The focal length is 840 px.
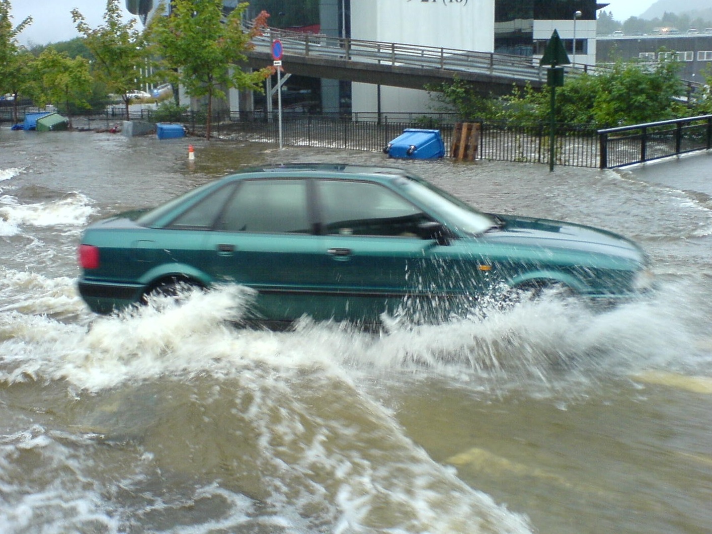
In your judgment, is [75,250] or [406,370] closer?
[406,370]

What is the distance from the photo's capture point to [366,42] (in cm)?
3884

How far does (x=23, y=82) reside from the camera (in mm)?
51991

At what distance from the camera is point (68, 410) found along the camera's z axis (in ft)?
19.5

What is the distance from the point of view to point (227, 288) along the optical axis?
6.94 metres

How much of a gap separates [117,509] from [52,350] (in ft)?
10.5

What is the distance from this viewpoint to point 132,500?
4.54 meters

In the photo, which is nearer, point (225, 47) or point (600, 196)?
point (600, 196)

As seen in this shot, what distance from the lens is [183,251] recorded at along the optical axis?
22.9 ft

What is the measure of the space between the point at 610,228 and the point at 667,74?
16006mm

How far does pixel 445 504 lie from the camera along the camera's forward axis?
439cm

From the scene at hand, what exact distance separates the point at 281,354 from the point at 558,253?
7.72 ft

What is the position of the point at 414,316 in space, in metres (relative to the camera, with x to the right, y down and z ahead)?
(0.46, 0.40, 6.70)

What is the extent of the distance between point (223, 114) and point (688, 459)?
37.4m

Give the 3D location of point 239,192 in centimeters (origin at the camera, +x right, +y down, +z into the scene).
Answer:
(-99, -63, 712)

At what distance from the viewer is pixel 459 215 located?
7038 mm

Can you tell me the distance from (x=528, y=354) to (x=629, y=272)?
1.02 metres

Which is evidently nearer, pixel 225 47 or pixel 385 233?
pixel 385 233

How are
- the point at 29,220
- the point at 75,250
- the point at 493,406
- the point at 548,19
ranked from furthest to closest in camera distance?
1. the point at 548,19
2. the point at 29,220
3. the point at 75,250
4. the point at 493,406

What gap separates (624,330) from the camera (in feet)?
21.8

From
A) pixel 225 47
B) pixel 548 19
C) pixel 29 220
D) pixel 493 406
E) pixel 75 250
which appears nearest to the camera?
pixel 493 406

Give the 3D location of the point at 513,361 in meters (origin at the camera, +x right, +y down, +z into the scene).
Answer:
(1.27, 0.76, 6.75)

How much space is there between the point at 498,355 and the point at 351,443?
198 centimetres
